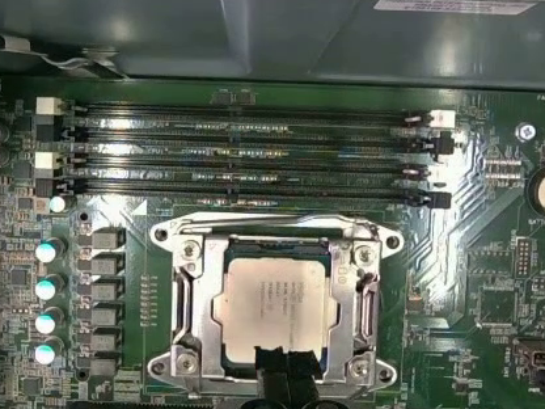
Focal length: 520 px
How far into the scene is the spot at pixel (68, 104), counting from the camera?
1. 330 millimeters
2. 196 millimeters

2

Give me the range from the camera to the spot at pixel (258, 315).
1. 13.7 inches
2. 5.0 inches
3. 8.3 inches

3

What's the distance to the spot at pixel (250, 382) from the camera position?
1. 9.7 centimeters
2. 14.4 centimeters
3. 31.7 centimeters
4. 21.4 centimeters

4

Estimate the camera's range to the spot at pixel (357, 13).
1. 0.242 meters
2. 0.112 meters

2

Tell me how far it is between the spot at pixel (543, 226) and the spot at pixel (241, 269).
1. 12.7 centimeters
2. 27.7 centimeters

1

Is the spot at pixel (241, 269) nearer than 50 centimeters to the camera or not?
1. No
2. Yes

2

